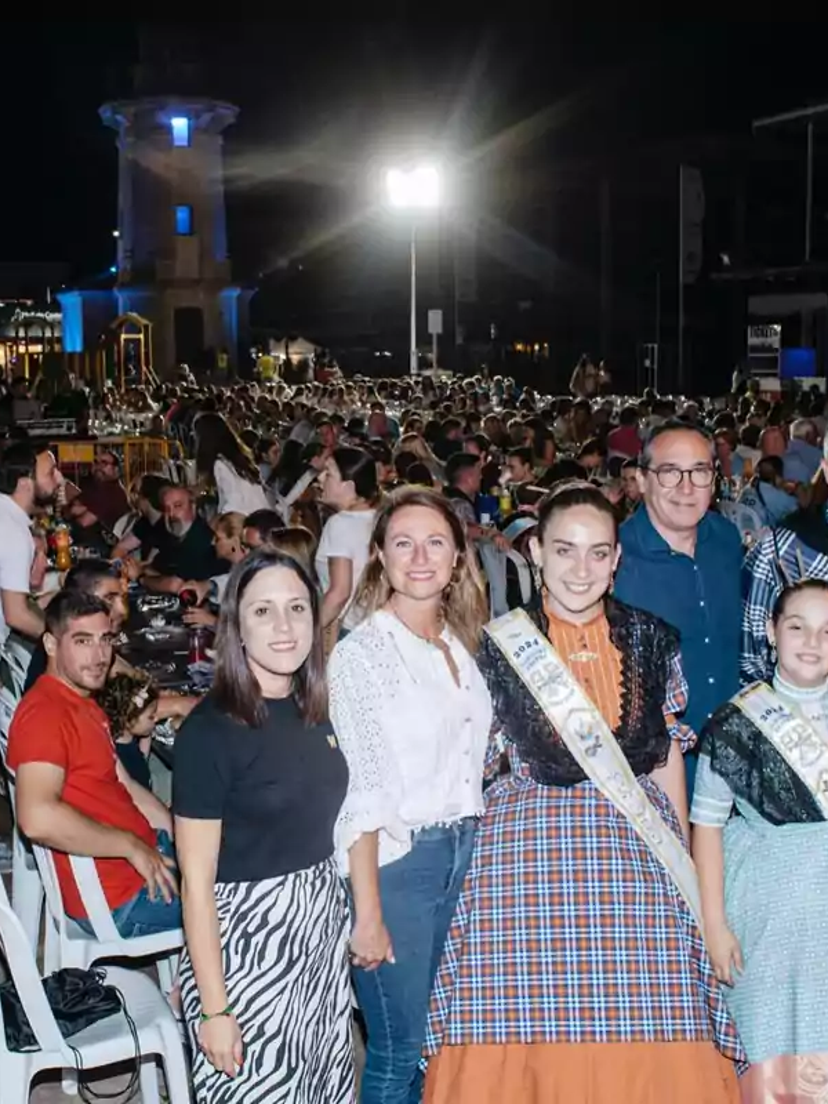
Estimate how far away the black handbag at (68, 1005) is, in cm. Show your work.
Opposite edges: (3, 1020), (121, 998)
Actual size ≈ 30.8 cm
Size in the image = √((121 - 3)² + (1020 - 998)²) = 120 px
Focal length ≈ 1440 px
Depth = focal length · actual size / size in the image = 1440 · 30.8 / 120 = 369.6 cm
